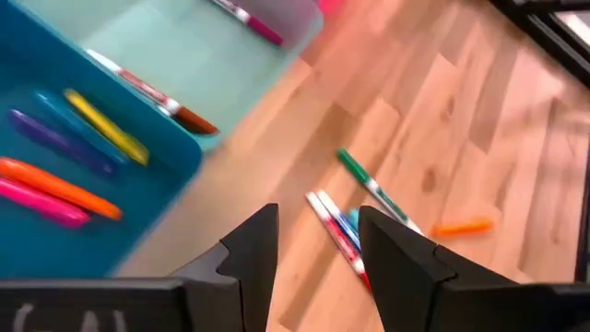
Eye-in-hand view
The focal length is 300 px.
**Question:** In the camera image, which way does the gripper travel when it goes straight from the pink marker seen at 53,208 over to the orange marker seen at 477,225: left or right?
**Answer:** Right.

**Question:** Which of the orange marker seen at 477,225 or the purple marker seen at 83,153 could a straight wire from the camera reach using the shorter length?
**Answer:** The purple marker.

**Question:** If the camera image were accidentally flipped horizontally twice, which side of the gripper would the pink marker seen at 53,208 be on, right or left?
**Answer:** Left.

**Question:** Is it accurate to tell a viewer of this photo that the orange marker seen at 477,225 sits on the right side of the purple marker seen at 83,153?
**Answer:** Yes.

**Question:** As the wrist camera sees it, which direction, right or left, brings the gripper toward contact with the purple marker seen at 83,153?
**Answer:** Left.

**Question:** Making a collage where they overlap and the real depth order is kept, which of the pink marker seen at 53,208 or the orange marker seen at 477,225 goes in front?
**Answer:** The pink marker.

